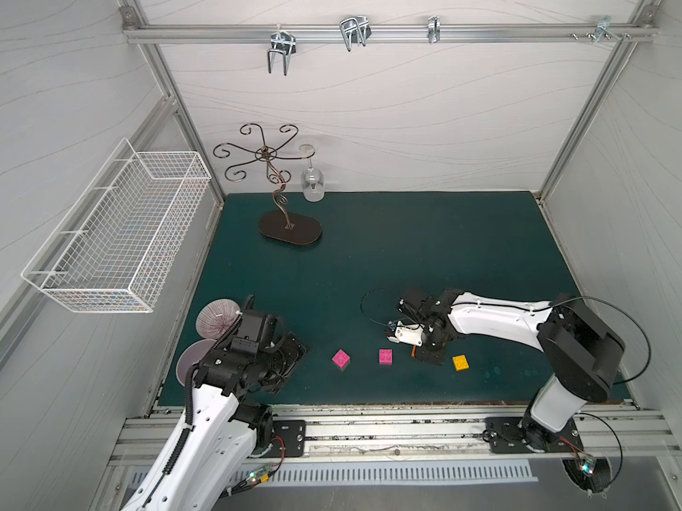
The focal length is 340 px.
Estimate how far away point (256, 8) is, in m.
0.791
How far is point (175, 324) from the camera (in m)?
0.973
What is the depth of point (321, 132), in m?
1.104
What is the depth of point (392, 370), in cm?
84.0
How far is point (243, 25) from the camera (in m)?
0.818
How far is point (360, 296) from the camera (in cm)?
77.6
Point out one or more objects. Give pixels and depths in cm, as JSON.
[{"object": "pink lego brick", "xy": [385, 356], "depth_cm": 85.3}, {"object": "pink lego brick", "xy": [341, 359], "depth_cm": 82.5}, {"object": "yellow lego brick", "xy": [460, 361], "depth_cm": 85.6}, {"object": "aluminium top rail", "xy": [132, 34], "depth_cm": 78.8}, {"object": "white wire basket", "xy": [115, 250], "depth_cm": 69.2}, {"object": "brown metal cup stand", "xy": [282, 226], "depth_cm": 111.6}]
